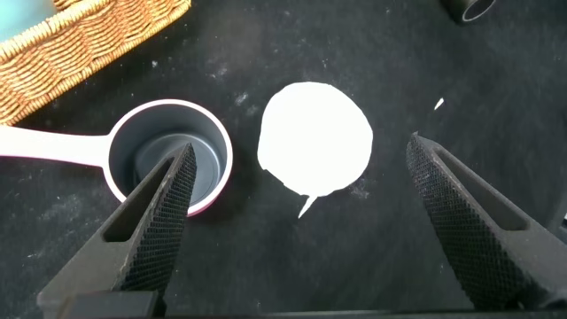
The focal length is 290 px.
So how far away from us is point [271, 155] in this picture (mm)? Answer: I'd say 262 millimetres.
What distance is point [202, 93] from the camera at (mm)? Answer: Roughly 278 millimetres from the viewpoint.
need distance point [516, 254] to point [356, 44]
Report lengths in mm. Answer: Just about 316 millimetres.
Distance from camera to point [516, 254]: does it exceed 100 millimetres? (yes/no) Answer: No.
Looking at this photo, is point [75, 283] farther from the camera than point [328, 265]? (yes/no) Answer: No.
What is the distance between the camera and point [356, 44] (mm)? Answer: Somewhere near 339 millimetres.
